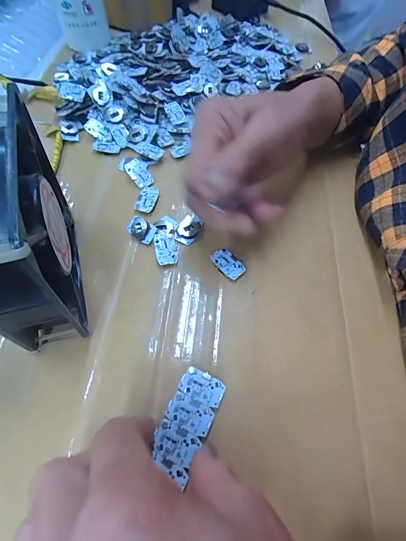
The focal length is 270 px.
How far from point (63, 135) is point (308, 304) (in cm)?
30.2

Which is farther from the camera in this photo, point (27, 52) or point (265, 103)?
point (27, 52)

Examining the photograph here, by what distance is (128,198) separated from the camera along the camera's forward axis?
26.3 centimetres

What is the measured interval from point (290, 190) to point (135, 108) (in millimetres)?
194

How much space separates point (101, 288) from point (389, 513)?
9.57 inches

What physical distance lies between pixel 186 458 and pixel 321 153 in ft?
0.972

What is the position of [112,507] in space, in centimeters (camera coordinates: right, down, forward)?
(-2.7, 7.1, 8.1)

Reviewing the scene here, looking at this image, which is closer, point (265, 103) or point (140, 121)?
point (265, 103)

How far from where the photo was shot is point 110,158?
11.39 inches

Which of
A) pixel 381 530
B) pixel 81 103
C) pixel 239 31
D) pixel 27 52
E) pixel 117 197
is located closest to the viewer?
pixel 381 530

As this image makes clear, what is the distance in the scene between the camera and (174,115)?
0.307 m

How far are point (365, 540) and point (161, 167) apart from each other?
0.325 m

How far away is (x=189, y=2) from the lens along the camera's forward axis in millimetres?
466

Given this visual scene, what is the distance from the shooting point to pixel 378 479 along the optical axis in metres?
0.171

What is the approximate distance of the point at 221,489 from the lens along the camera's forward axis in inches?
4.30

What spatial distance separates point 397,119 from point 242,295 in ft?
0.657

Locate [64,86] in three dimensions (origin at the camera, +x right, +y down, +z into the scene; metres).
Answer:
(-0.154, -0.204, 0.299)

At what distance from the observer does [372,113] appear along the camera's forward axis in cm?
26.5

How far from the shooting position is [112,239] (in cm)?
24.6

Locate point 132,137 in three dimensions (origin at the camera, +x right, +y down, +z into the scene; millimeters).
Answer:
(-77, -144, 291)

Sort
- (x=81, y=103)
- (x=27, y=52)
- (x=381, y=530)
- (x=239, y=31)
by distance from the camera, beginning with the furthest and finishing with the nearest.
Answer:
1. (x=239, y=31)
2. (x=27, y=52)
3. (x=81, y=103)
4. (x=381, y=530)

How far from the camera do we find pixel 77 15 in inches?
13.62

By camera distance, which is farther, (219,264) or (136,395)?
(219,264)
